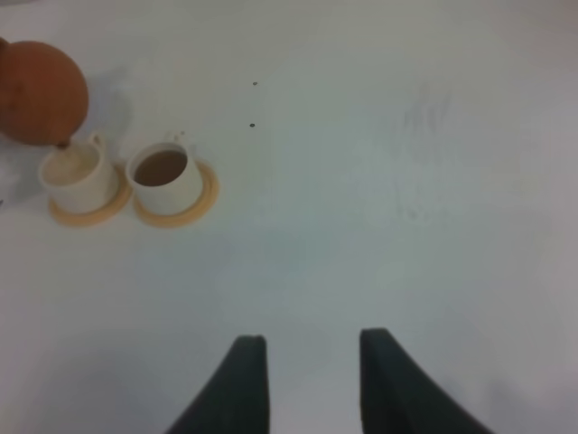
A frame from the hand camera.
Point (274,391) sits 0.347 meters from the camera.
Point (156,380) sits 0.364 meters from the camera.
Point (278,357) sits 0.361 meters from the camera.
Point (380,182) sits 0.440 meters from the camera.
